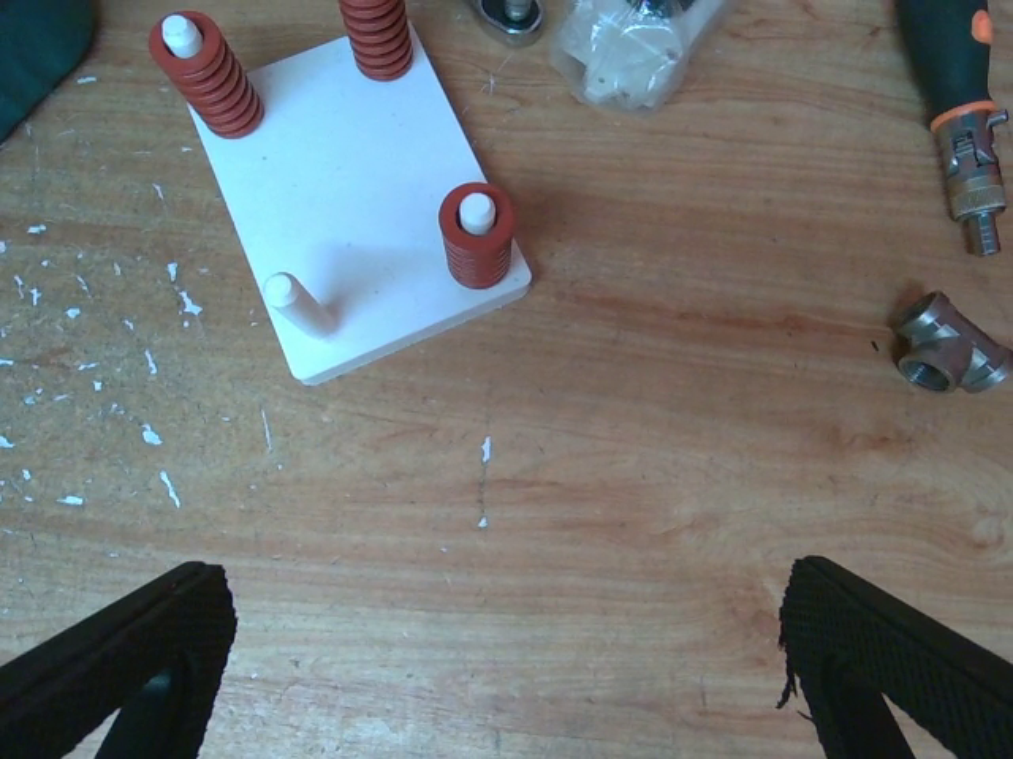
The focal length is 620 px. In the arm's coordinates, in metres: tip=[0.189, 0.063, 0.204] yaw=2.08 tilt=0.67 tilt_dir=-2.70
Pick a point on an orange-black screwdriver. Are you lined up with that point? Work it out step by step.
Orange-black screwdriver: at (944, 32)
Going straight down, the gripper lands at: (494, 529)
Gap right in the picture: about 0.225 m
Gap up in the picture: about 0.241 m
Picture right, in the arm's axes = (cos(yaw), sin(yaw)) = (cos(2.08), sin(2.08)) = (-0.487, 0.873)
Picture up, in the arm's axes = (-sin(yaw), cos(yaw)) = (-0.873, -0.487)
Move = gap right * picture right + gap up * picture up = 0.225 * (-0.487, 0.873) + 0.241 * (-0.873, -0.487) = (-0.320, 0.079) m
New position = tip + move = (0.189, 0.063) + (-0.320, 0.079) = (-0.131, 0.142) m
Distance to move = sqrt((-0.320)^2 + 0.079^2) = 0.330 m
Lined up (within 0.02 m)? 0.330 >= 0.02, so no
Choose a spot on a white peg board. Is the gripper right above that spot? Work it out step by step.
White peg board: at (336, 188)
Going straight down, the gripper lands at: (494, 529)
Gap right in the picture: about -0.076 m
Gap up in the picture: about 0.161 m
Picture right, in the arm's axes = (cos(yaw), sin(yaw)) = (cos(2.08), sin(2.08)) = (-0.487, 0.873)
Picture up, in the arm's axes = (-sin(yaw), cos(yaw)) = (-0.873, -0.487)
Move = gap right * picture right + gap up * picture up = -0.076 * (-0.487, 0.873) + 0.161 * (-0.873, -0.487) = (-0.104, -0.145) m
New position = tip + move = (0.189, 0.063) + (-0.104, -0.145) = (0.085, -0.082) m
Distance to move = sqrt((-0.104)^2 + (-0.145)^2) = 0.178 m
Lined up (within 0.02 m)? 0.178 >= 0.02, so no
